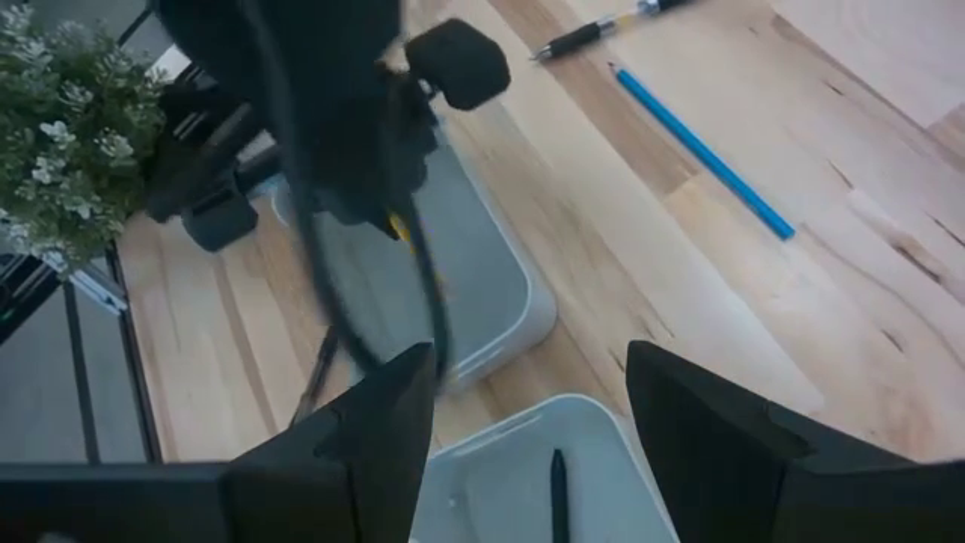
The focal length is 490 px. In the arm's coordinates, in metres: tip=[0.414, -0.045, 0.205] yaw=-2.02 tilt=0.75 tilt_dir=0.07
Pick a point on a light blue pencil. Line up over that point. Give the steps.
Light blue pencil: pixel (701, 151)
Spot straight below the gripper: (648, 389)
Error right in the picture ~ 0.046 m
Error up in the picture ~ 0.146 m
Picture right, in the arm's axes = (cos(yaw), sin(yaw)) = (cos(-2.02), sin(-2.02)) = (-0.434, -0.901)
Picture up, in the arm's axes = (-sin(yaw), cos(yaw)) = (0.901, -0.434)
Move = error right * picture right + error up * picture up = 0.046 * (-0.434, -0.901) + 0.146 * (0.901, -0.434) = (0.112, -0.105) m
New position = tip + move = (0.414, -0.045) + (0.112, -0.105) = (0.526, -0.150) m
Length of the move = sqrt(0.112**2 + (-0.105)**2) = 0.154 m
Lined up before the move (within 0.02 m)? 0.154 >= 0.02, so no
